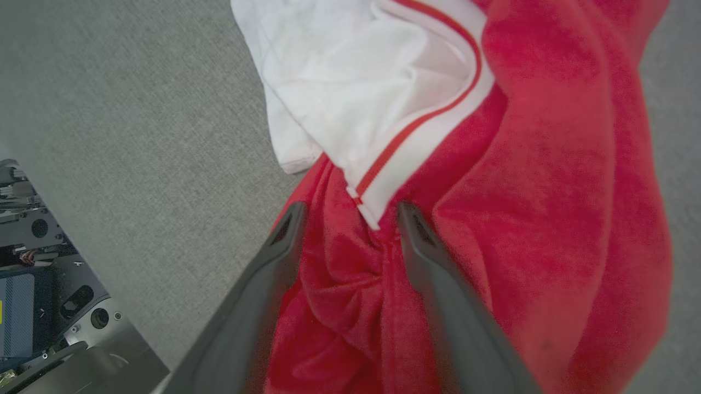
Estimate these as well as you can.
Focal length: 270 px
**Is point [170, 28] or point [227, 337] the nearer one?**
Point [227, 337]

**Camera distance of point [417, 186]?**
~9.2 cm

**Please determine how far apart point [417, 186] and point [224, 325] are.**
~7.0 cm

